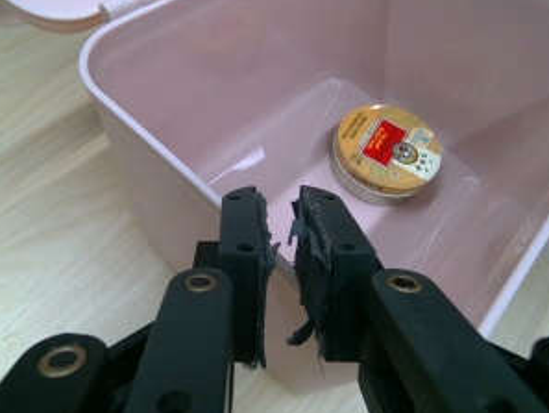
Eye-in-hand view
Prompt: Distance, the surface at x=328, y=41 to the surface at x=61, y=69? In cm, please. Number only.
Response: 20.3

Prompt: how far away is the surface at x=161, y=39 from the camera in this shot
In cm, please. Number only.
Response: 16.7

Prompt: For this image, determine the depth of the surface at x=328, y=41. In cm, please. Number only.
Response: 28.7

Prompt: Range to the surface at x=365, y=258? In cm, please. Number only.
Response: 7.8

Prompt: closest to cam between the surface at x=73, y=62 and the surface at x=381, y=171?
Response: surface at x=381, y=171

